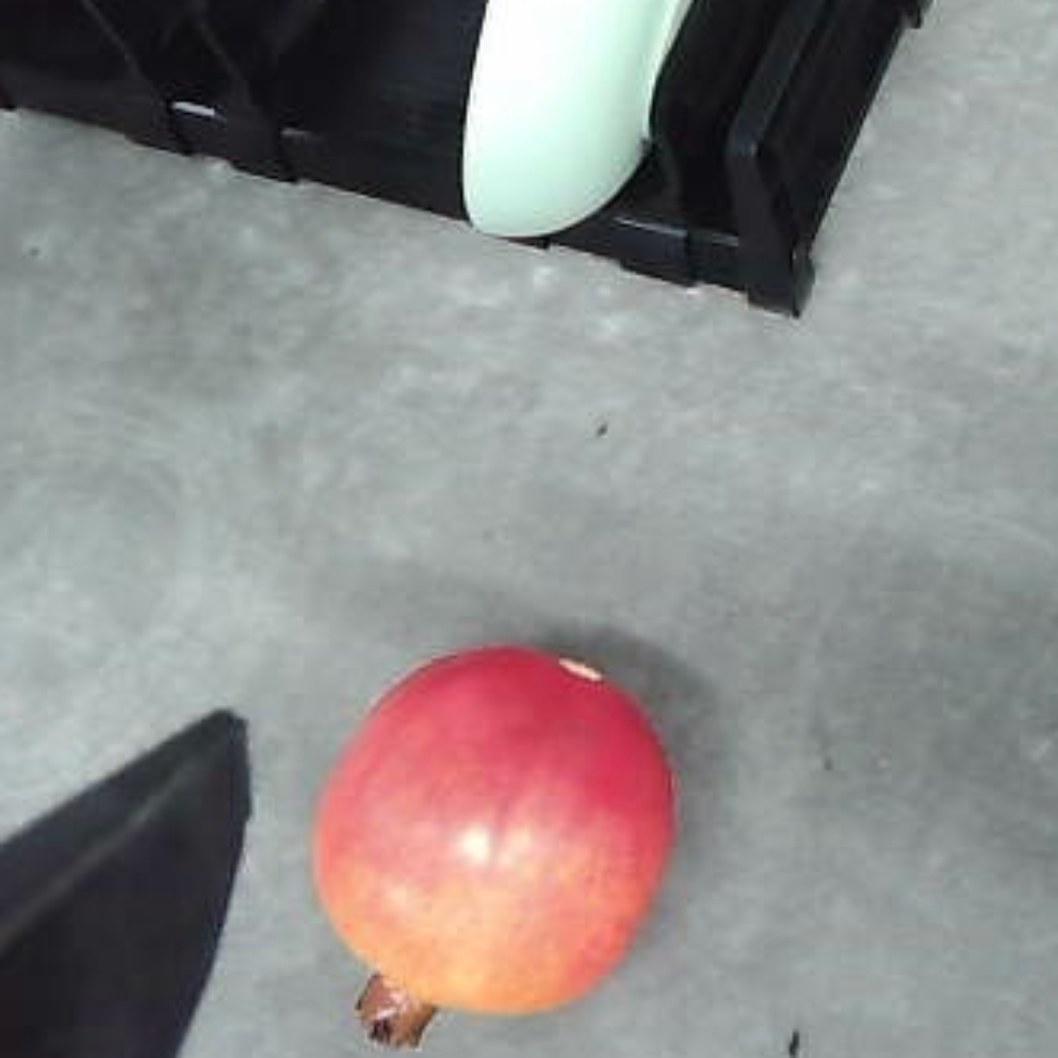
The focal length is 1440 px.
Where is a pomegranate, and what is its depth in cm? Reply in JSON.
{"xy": [490, 845], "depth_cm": 29.6}
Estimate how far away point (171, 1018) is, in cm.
10.7
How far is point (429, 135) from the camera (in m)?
0.47
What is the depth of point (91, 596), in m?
0.42
